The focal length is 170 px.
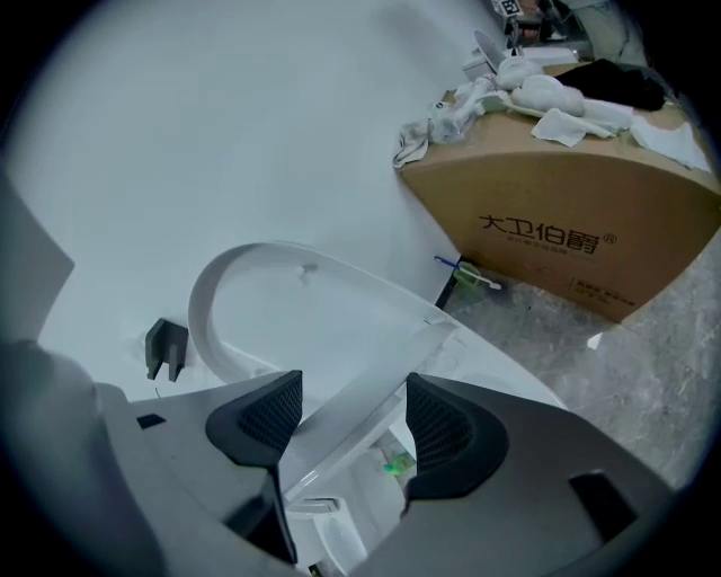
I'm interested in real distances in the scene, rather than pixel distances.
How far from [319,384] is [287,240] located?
0.377 meters

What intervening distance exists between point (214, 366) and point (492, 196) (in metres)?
0.734

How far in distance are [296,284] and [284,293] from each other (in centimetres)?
2.9

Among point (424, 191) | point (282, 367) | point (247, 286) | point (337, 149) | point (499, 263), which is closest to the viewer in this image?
point (247, 286)

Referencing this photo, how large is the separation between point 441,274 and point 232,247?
0.812 m

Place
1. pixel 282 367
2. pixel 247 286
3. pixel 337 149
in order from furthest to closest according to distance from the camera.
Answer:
pixel 337 149
pixel 282 367
pixel 247 286

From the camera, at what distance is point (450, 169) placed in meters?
0.342

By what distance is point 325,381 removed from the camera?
15.20 inches

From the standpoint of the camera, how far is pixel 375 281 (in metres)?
0.315

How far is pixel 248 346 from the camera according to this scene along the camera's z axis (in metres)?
0.306

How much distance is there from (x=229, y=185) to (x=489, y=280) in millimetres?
1067

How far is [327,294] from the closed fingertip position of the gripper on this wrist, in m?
0.233

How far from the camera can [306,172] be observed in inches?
14.89

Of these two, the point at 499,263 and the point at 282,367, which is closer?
the point at 282,367

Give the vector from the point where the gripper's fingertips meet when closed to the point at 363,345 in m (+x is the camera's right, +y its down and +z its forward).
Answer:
(0.019, 0.075, 0.284)

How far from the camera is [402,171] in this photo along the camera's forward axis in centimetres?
46.5

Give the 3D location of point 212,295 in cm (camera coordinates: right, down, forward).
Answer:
(-26.8, 0.9, 25.9)

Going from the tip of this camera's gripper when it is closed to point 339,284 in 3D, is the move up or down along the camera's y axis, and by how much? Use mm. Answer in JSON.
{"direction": "up", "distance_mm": 65}

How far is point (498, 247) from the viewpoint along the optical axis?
1.661 ft

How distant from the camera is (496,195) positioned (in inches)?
12.41

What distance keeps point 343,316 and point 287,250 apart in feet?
0.554

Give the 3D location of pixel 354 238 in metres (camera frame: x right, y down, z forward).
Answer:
(-0.012, -0.162, 0.511)

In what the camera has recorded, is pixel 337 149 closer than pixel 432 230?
Yes

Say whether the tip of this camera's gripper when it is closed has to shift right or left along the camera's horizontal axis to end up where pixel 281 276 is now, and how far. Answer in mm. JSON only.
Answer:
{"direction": "left", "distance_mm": 132}

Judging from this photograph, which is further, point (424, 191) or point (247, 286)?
point (424, 191)

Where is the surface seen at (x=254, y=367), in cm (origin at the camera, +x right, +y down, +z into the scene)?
(-22.6, 16.7, 32.0)

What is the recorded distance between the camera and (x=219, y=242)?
1.122ft
